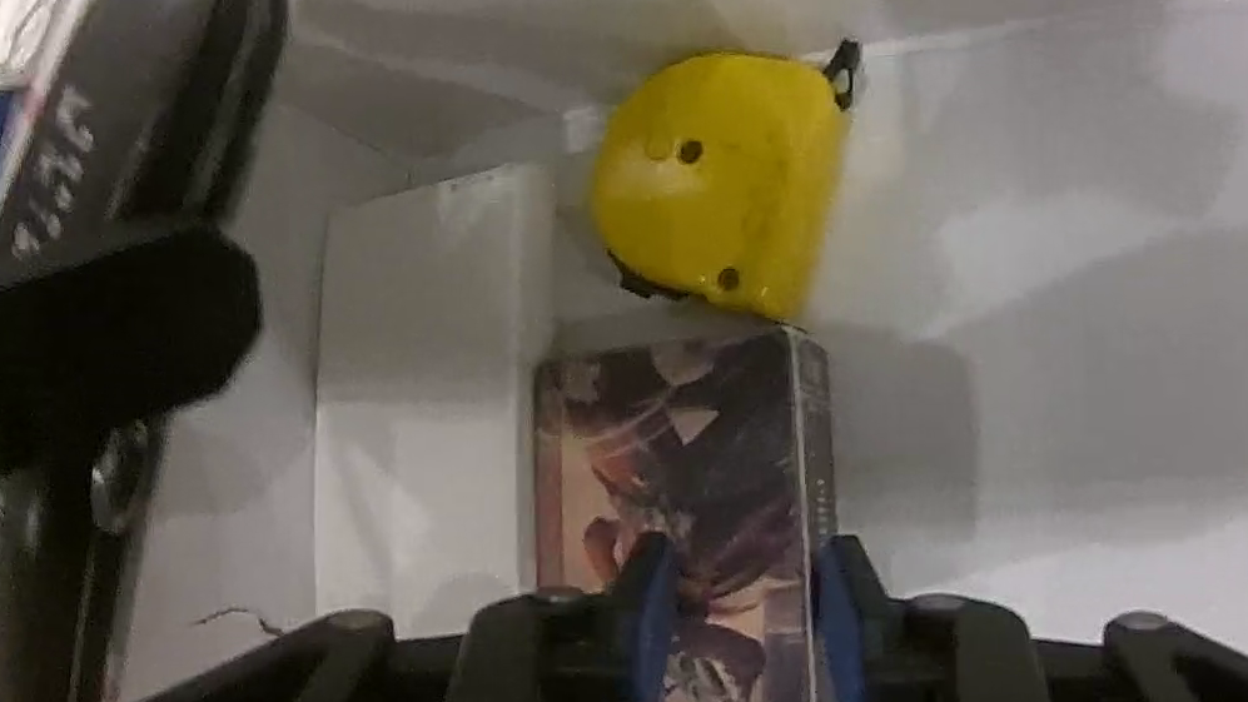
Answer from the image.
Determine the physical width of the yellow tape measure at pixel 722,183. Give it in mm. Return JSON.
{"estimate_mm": 52}
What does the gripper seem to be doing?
Picking up or placing a box
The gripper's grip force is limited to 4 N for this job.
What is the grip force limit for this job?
4 N
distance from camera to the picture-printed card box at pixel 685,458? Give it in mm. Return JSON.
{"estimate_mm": 174}
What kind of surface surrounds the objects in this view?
The objects are against plain, pale white or grey surfaces.
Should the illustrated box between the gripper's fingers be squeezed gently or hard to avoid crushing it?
Gently
